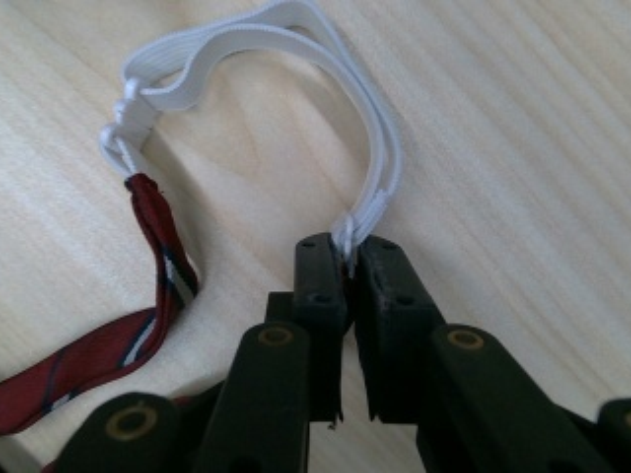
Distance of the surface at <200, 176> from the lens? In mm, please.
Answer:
Close to 113 mm.
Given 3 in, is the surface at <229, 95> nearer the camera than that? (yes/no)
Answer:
No
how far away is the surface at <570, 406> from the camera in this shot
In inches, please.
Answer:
Roughly 4.9 in.
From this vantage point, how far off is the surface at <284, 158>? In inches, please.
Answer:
I'd say 4.5 in.
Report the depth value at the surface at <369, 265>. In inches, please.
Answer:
The surface at <369, 265> sits about 3.4 in away.
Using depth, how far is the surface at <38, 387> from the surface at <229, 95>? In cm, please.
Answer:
approx 9.1 cm
